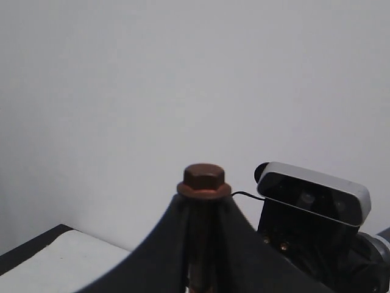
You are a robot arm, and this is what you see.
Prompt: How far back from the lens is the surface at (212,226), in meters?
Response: 0.10 m

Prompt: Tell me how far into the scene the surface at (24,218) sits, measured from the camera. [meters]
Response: 0.85 m

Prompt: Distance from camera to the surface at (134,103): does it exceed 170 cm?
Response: no

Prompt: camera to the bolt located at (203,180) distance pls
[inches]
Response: 4 in

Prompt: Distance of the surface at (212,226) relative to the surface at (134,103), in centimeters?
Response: 59 cm

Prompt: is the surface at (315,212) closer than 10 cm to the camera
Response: no

